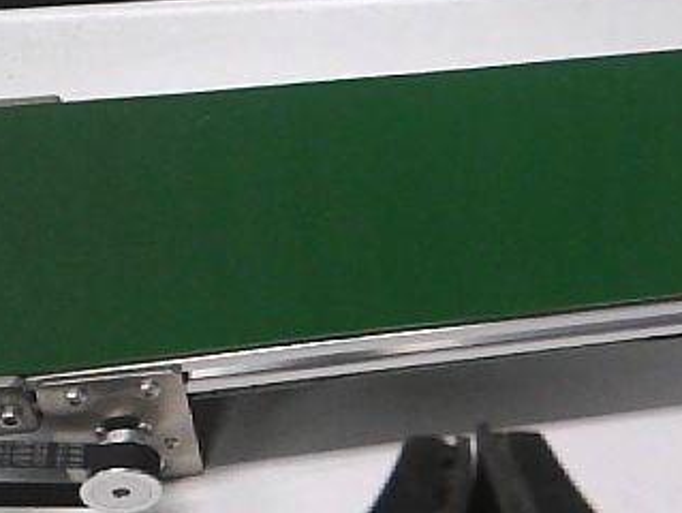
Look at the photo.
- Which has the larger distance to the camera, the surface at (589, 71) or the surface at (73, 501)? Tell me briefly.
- Looks like the surface at (589, 71).
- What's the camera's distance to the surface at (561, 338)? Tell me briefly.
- 38.3 cm.
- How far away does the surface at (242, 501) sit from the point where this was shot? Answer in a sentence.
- It's roughly 41.3 cm from the lens.
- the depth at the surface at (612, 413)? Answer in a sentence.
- Its depth is about 42.6 cm.
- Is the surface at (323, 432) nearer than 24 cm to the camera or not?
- nope
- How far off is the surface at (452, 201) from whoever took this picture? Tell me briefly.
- Roughly 42.1 cm from the viewpoint.
